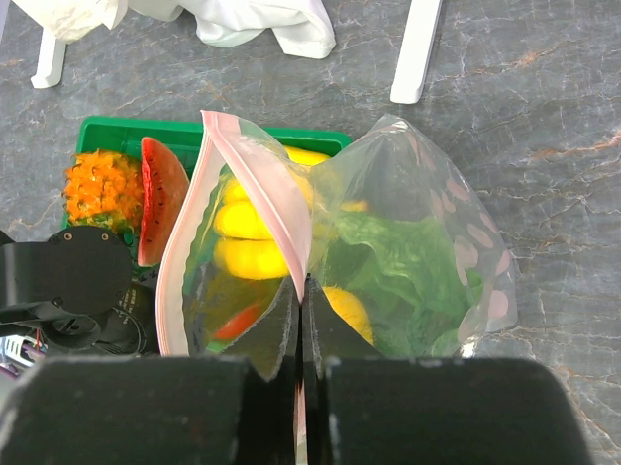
the spot at (44, 36)-the spot at (548, 212) closer to camera	the spot at (548, 212)
more distant of the spot at (551, 115) / the spot at (159, 64)	the spot at (159, 64)
the spot at (166, 162) distance from lens	18.3 inches
